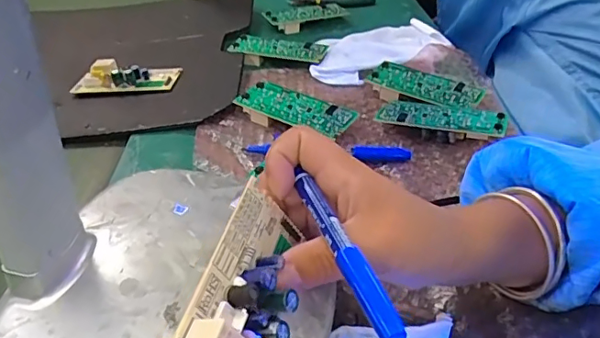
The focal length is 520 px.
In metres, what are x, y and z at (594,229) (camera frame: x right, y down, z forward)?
(0.146, 0.030, 0.258)

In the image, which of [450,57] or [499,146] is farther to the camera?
[450,57]

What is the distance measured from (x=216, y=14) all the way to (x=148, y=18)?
93mm

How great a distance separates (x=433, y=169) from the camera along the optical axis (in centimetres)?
41.6

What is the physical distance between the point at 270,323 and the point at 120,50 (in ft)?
1.771

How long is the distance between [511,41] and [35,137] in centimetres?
62.7

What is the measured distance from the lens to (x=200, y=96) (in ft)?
1.679

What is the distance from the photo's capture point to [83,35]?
69.3 cm

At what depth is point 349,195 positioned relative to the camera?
0.241m

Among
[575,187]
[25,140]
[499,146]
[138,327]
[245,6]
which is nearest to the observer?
[25,140]

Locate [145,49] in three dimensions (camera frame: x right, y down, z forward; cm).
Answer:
(-19.3, -14.9, 65.1)

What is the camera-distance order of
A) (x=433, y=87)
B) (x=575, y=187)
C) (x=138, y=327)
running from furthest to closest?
(x=433, y=87) → (x=575, y=187) → (x=138, y=327)

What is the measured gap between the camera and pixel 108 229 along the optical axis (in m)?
0.285

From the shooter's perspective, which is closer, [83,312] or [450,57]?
[83,312]

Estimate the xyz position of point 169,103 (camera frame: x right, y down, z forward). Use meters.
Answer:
(-0.129, -0.065, 0.514)

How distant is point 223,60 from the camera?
581 millimetres

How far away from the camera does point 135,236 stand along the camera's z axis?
279 millimetres

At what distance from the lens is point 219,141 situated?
0.454 m

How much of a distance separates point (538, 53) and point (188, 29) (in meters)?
0.450

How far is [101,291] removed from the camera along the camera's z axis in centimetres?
25.2

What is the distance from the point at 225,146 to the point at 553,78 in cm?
42.9

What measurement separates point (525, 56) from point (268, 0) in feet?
1.487

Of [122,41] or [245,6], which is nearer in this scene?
[122,41]
